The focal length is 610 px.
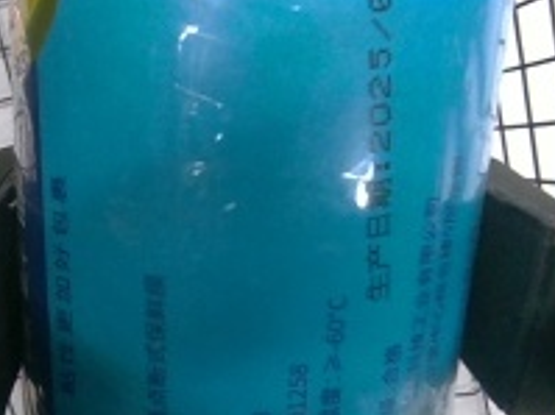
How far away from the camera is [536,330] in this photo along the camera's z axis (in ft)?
0.276

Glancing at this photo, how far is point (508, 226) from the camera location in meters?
0.089

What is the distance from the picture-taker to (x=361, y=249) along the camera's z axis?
6.9 centimetres

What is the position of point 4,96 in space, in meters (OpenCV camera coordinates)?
(-0.075, -0.031, 0.158)

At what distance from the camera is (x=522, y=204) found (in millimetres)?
89

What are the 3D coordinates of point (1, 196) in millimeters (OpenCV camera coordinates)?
(-41, -2, 85)

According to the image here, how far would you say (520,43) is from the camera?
181 mm

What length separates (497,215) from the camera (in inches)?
3.59

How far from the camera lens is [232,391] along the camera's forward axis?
6.8 centimetres

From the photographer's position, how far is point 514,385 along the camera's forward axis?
87mm

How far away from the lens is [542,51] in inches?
7.16
